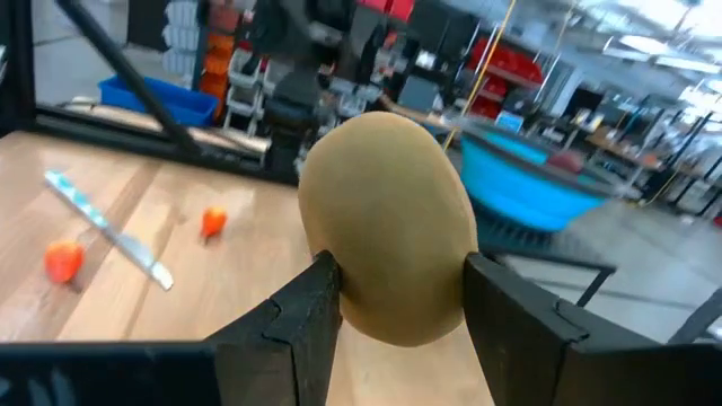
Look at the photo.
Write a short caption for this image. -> A robotic gripper lifts a smooth brown oval object over a wooden table in a busy workshop.
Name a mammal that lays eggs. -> The platypus is a mammal that lays eggs.
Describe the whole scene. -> A black two-fingered gripper holds a smooth brown oval object above a wooden table. Two small orange-red objects and a knife-like tool lie on the table to the left. Behind it is a blurry, cluttered workspace with bins, a blue tub and bright overhead lights.
The olive-brown oval fruit at pixel (386, 226): does the gripper go up or down in its camera picture to point straight at it? -> up
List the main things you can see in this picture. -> A brown oval object held in a black gripper, two small orange-red objects, a knife-like tool with a patterned handle, a wooden tabletop, a blue bin and a large blue tub.
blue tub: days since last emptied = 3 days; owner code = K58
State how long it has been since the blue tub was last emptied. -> 3 days
